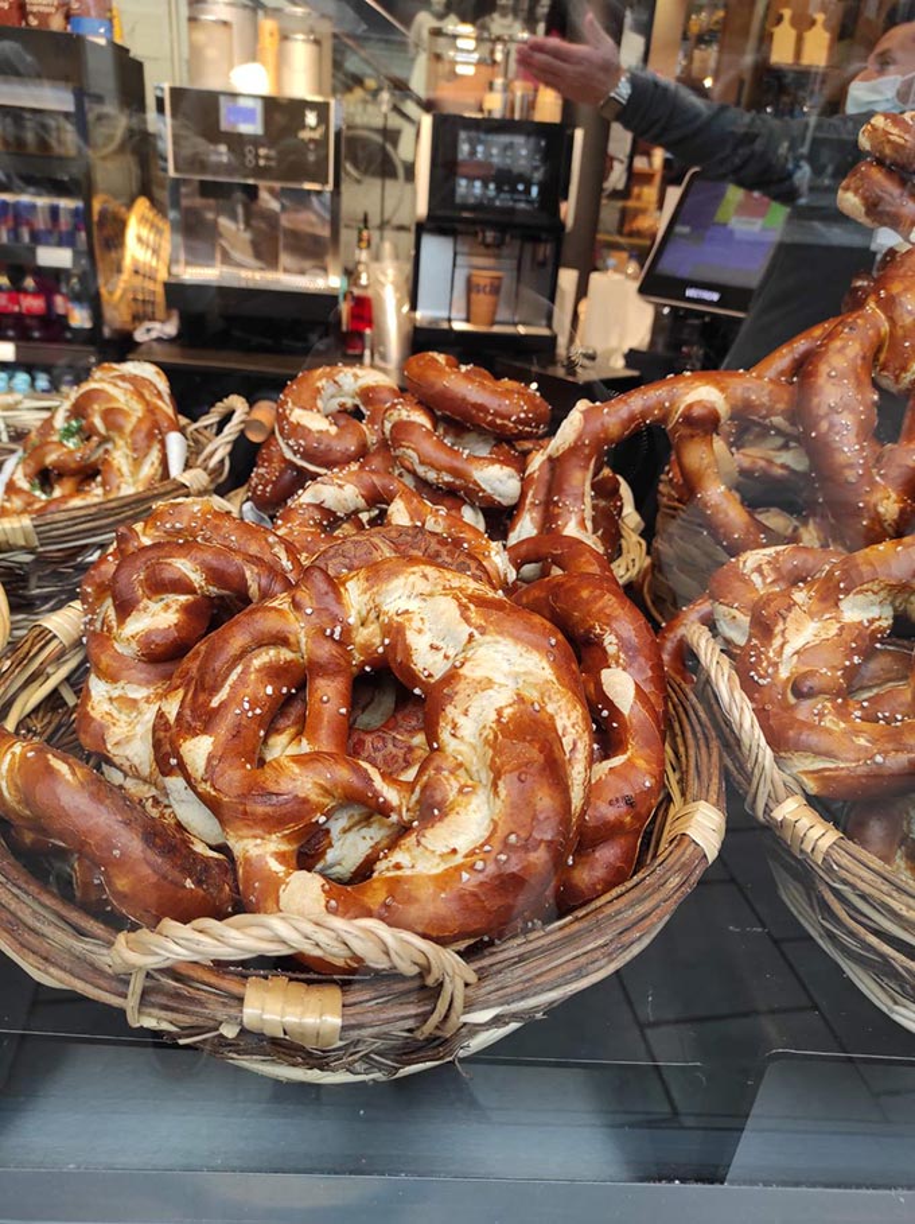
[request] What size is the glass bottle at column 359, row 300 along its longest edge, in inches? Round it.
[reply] 11 inches
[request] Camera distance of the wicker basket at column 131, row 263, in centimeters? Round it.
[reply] 247 centimeters
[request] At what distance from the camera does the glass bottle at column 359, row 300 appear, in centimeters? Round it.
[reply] 224 centimeters
